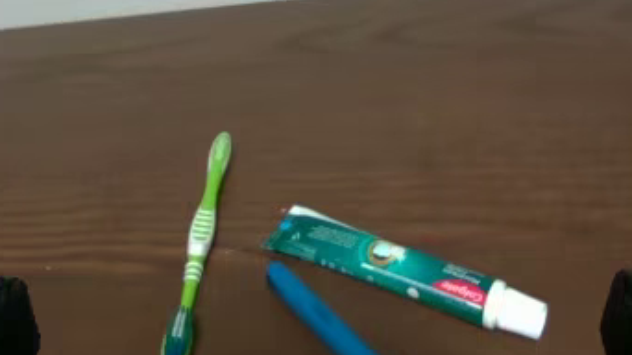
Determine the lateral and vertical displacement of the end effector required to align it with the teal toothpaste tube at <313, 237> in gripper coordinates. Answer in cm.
1cm to the right; 14cm down.
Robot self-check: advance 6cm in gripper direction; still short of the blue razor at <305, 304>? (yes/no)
Yes.
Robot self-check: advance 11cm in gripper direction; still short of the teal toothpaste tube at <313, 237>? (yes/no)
Yes.
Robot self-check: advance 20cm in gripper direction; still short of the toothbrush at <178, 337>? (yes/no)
No.
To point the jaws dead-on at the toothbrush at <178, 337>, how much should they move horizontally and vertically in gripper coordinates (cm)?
6cm to the left; 15cm down.
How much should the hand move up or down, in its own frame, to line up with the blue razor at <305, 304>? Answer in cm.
14cm down.
